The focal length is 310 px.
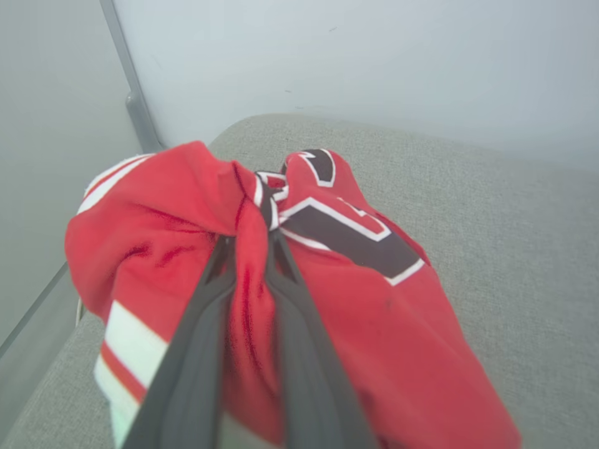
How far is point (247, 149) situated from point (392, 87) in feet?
0.88

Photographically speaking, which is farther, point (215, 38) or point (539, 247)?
point (215, 38)

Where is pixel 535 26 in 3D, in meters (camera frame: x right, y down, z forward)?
(0.282, -0.237, 0.376)

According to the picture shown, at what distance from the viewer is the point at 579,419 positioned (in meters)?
0.20

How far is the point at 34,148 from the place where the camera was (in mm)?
405

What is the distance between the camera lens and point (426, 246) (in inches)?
10.70

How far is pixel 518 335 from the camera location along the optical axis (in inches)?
8.94

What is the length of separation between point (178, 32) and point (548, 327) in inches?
25.82

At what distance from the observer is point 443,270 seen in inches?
10.11

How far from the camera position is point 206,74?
575mm

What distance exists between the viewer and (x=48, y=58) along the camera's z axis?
0.38 meters

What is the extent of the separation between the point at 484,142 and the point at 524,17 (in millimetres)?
177

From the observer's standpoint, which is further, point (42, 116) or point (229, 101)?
point (229, 101)

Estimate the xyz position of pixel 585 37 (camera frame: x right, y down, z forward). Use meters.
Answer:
(0.335, -0.218, 0.368)

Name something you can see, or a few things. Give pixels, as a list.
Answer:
- garment (364,292)

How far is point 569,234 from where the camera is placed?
29.1 centimetres

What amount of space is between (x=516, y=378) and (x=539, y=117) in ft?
1.30

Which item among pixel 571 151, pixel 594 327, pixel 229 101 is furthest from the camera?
pixel 229 101
